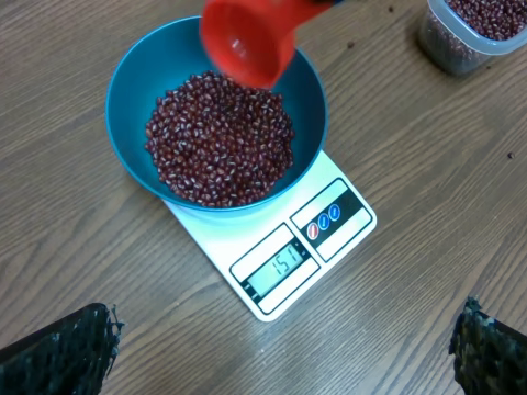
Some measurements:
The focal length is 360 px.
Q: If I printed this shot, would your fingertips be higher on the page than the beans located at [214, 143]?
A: Nope
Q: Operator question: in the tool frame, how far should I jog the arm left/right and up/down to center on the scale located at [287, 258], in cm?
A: Left: 0.1 centimetres / down: 12.2 centimetres
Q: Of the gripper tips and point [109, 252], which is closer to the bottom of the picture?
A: The gripper tips
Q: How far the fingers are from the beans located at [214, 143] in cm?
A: 23.8 centimetres
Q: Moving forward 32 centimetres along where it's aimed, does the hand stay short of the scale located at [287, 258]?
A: Nope
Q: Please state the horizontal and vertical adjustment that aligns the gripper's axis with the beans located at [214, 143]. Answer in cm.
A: Left: 6.4 centimetres / down: 2.1 centimetres
